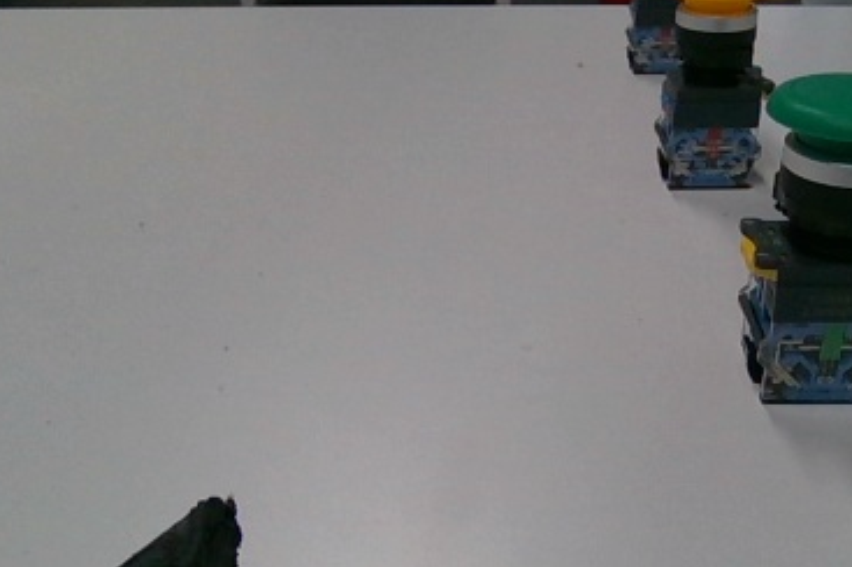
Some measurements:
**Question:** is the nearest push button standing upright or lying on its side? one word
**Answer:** upright

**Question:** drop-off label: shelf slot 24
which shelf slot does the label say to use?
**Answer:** the label says shelf slot 24.

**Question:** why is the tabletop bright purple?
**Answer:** it isn't, it's a whitish grey

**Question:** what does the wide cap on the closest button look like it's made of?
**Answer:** plastic

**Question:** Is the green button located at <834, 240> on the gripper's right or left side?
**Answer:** Right.

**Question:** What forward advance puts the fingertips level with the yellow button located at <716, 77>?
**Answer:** 25.9 centimetres.

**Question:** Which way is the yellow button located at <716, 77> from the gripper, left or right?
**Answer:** Right.

